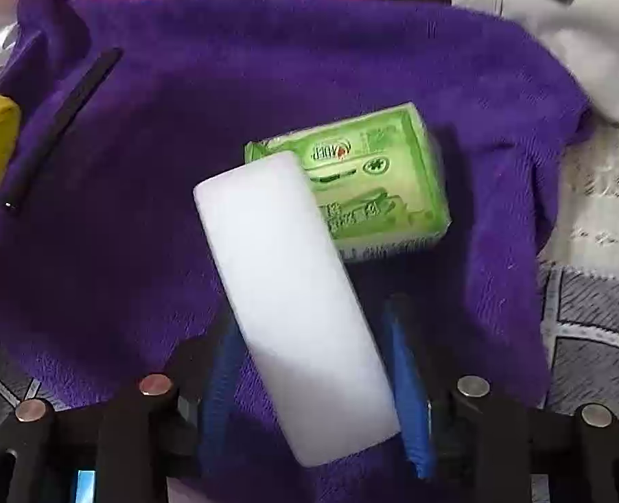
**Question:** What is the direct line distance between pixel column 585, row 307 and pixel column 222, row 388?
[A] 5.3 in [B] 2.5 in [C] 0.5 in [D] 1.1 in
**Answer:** [A] 5.3 in

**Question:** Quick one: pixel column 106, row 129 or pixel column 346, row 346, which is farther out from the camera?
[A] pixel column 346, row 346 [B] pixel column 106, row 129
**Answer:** [B] pixel column 106, row 129

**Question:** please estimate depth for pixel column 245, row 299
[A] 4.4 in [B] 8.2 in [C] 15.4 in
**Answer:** [A] 4.4 in

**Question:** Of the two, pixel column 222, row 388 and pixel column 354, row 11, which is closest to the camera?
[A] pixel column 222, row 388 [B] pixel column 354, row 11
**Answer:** [A] pixel column 222, row 388

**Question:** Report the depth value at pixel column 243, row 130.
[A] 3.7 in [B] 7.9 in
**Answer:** [B] 7.9 in

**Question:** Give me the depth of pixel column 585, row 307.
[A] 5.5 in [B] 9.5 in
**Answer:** [A] 5.5 in

